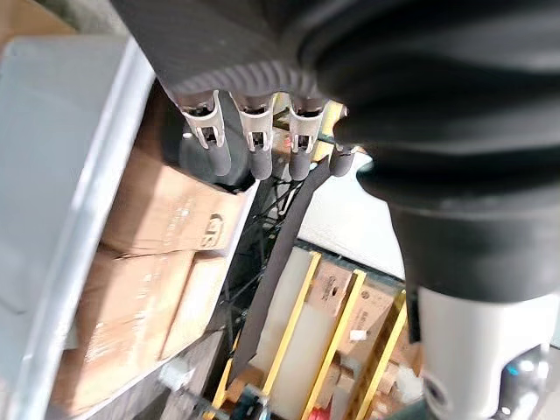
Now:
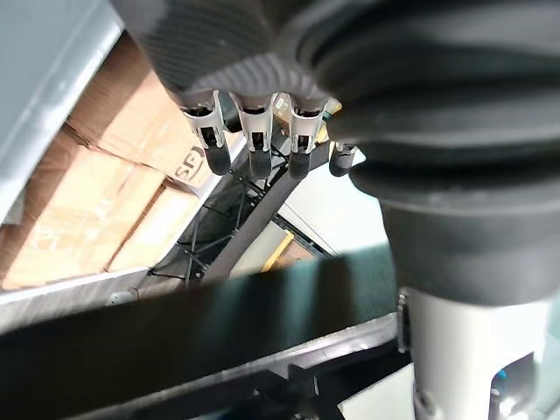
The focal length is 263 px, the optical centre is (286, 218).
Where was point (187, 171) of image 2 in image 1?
[211, 239]
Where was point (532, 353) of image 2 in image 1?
on the gripper
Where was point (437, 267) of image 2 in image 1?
on the gripper
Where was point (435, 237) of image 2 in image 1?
on the gripper
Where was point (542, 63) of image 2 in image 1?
on the gripper
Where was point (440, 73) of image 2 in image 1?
on the gripper
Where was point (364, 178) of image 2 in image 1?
on the gripper
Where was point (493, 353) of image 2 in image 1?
on the gripper
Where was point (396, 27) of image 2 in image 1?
on the gripper
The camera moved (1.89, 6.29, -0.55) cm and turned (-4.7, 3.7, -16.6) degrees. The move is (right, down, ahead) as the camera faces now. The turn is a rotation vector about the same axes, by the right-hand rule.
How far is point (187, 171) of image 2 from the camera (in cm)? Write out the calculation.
Same point in image 1: (211, 239)
Lens distortion: small
With the camera's turn undone = (211, 239) rotated by (4.7, -3.7, 16.6) degrees = (193, 193)
Parallax in y = 193 - 171 = 22 px
Pixels from centre = 193 - 218 = -25 px
Depth = (focal length × move down - pixels from centre × move ahead) / parallax = (263 × 6.29 - (-25) × (-0.55)) / 22 = (1654.27 - 13.75) / 22 = 1640.52 / 22 = 74.6 cm
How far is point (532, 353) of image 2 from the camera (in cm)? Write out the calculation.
Same point in image 1: it moves with the camera, so can't triangulate
Depth ≈ 7.7 cm
